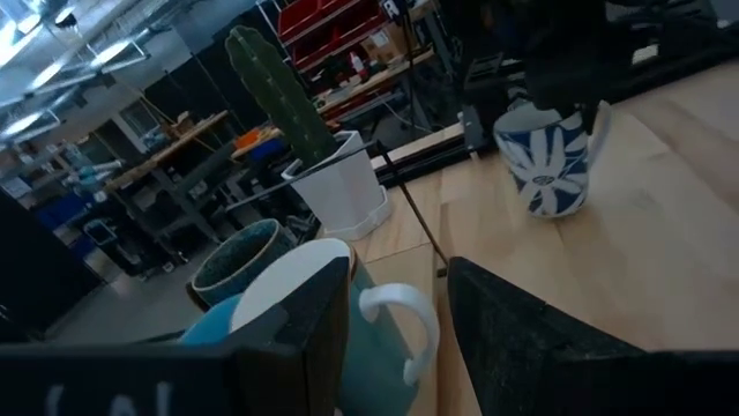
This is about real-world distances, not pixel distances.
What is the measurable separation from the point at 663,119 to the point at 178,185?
387.1 centimetres

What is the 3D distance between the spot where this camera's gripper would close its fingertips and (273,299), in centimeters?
15.2

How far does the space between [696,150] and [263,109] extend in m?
0.533

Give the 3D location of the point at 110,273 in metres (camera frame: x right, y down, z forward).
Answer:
(-2.963, 0.698, 4.188)

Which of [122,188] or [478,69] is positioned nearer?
[478,69]

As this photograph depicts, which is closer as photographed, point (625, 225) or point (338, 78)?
point (625, 225)

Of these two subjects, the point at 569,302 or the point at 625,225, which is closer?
the point at 569,302

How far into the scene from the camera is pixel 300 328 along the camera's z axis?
0.065 metres

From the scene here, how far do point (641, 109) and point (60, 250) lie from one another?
4782 millimetres

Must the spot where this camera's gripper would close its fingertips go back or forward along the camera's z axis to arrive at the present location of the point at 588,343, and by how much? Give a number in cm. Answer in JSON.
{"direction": "back", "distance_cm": 5.0}

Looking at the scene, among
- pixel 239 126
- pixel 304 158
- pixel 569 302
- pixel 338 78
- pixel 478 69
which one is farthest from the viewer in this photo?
pixel 239 126

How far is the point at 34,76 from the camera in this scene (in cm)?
488.9

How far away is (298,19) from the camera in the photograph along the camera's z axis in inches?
137.28

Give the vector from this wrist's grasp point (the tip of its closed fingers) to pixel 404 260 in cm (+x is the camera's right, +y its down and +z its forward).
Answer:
(2.5, 3.4, 29.8)

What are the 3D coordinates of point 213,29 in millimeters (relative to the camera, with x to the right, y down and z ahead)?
(-2089, -2389, 4868)

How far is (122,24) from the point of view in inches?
191.36

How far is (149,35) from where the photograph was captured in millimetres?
4905

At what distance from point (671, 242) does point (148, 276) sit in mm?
4488

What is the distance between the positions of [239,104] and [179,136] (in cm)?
81.5

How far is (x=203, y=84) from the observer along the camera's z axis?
14.572 ft

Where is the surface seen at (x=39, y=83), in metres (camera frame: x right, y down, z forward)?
(-4.418, -1.698, 4.920)

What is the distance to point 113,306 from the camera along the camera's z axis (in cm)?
361.5

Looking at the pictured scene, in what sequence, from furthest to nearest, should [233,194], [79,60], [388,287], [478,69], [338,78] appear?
[79,60]
[233,194]
[338,78]
[478,69]
[388,287]

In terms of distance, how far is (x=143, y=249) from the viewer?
3.867 meters

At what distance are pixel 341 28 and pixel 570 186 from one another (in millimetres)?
3552

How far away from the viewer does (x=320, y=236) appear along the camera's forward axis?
660mm

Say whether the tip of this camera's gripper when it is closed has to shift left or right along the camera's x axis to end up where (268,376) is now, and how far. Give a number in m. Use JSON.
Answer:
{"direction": "left", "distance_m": 0.022}
